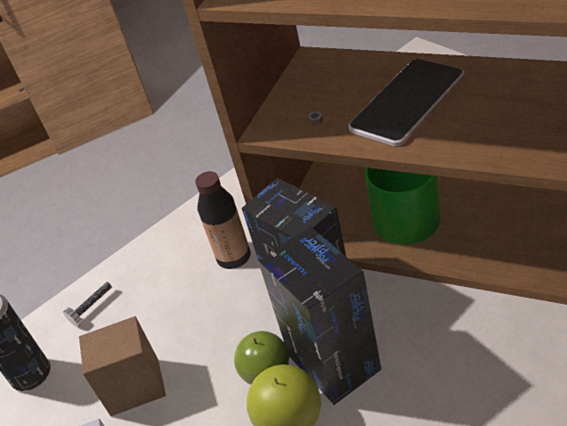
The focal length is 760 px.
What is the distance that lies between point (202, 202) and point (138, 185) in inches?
56.98

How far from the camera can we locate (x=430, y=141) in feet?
2.78

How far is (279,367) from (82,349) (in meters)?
0.23

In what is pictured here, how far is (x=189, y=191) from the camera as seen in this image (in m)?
2.30

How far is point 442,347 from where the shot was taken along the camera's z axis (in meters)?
0.88

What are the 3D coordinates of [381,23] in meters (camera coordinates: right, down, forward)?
(0.092, -0.179, 0.717)

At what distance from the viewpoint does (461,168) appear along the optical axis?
2.644 feet

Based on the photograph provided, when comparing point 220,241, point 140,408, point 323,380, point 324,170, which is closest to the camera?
point 323,380

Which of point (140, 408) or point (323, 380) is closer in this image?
point (323, 380)

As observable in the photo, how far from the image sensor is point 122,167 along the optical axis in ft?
8.05

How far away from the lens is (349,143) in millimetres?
872

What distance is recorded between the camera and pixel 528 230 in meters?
0.96

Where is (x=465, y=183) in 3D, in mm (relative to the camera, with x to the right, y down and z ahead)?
(251, -41, 1049)

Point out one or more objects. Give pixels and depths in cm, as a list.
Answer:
- box (322, 313): 75.4 cm
- mug (403, 208): 94.4 cm
- bolt (85, 306): 101.5 cm

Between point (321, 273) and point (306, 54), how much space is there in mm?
377

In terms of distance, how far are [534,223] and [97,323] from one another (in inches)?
23.03

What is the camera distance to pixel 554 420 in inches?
31.11

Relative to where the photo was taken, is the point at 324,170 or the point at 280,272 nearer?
the point at 280,272
